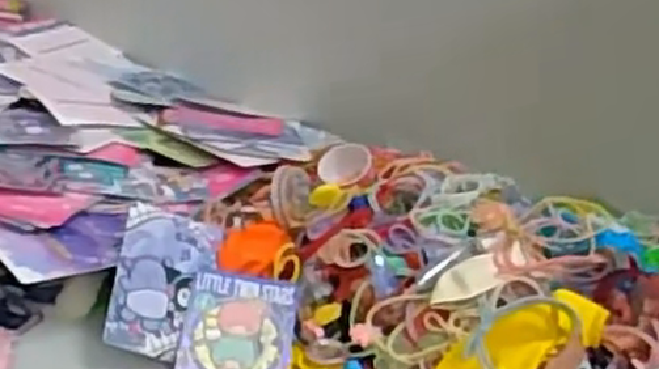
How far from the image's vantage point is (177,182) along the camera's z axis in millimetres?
690

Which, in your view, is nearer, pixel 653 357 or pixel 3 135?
pixel 653 357

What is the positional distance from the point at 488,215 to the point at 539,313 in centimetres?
10.1

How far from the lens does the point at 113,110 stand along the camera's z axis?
77.5 cm

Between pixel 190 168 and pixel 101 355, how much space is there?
0.176 meters

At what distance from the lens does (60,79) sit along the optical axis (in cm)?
82.7

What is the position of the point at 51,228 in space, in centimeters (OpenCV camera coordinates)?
(-16.6, 2.6, 59.3)

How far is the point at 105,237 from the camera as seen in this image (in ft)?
1.977

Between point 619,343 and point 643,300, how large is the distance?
0.032m

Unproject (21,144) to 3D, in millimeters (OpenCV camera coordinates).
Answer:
(-209, -27, 670)

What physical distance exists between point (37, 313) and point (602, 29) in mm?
409

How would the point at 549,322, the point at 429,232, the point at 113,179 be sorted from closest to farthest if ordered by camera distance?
the point at 549,322
the point at 429,232
the point at 113,179

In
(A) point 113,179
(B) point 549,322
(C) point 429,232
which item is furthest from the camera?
(A) point 113,179

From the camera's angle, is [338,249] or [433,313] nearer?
[433,313]

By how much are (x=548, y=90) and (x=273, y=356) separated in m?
0.285

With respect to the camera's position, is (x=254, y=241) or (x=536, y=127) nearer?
(x=254, y=241)

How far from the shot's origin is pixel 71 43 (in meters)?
0.906

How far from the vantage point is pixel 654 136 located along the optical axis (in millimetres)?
723

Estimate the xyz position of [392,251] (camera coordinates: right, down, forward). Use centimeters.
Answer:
(3.8, 4.1, 61.1)

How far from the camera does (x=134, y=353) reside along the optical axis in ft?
1.830

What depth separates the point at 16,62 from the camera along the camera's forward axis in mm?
843

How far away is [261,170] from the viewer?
0.693 metres

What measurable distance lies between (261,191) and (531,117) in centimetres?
20.2
